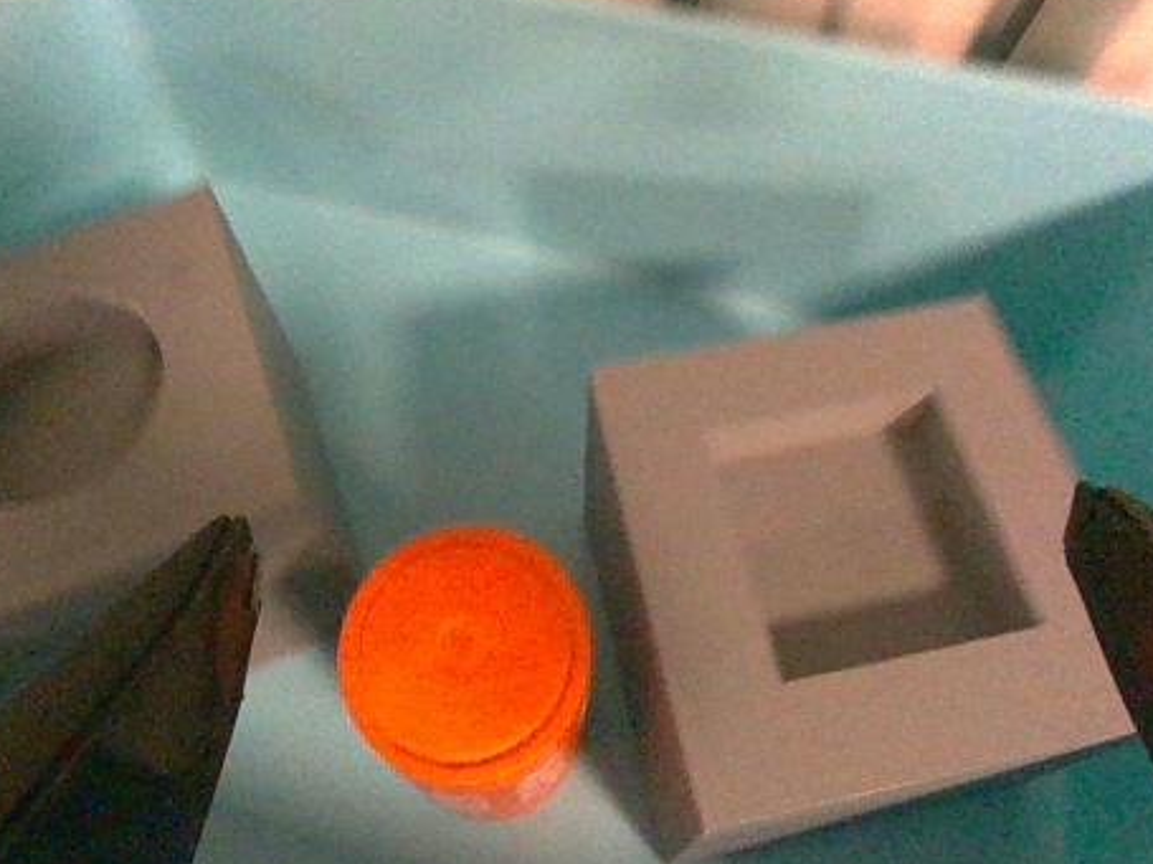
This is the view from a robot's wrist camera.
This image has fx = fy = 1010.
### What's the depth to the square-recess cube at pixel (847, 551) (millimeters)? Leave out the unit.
196

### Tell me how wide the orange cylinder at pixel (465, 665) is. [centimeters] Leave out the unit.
4.6

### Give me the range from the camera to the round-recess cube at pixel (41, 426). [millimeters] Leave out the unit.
220

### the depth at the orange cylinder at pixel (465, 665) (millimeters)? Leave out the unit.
178

